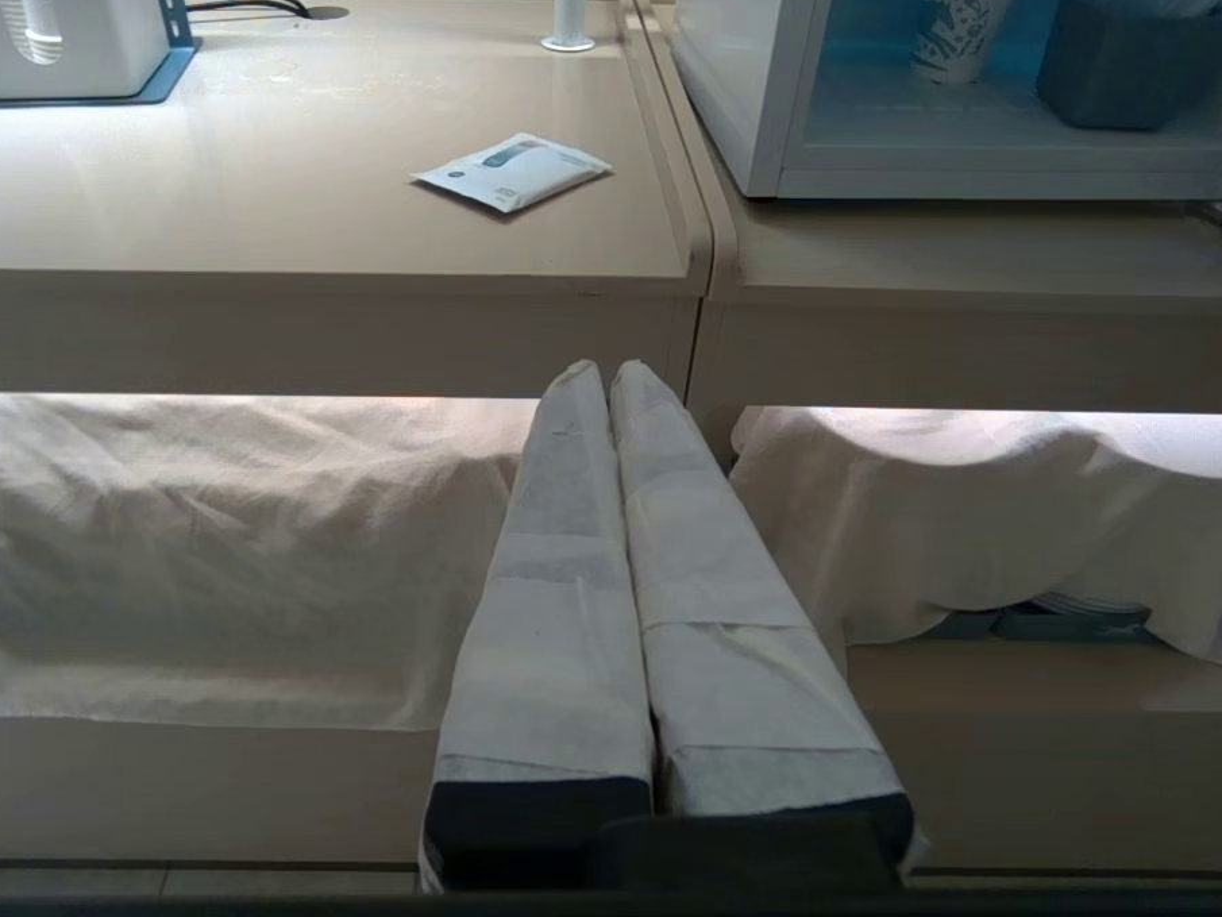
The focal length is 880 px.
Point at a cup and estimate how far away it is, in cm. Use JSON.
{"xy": [971, 23], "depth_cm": 65.1}
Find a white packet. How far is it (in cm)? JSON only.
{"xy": [527, 169], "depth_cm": 66.2}
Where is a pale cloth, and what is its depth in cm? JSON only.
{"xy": [180, 561], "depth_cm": 87.4}
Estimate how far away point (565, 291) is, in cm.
56.3
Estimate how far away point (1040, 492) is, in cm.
83.1
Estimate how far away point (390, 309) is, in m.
0.571
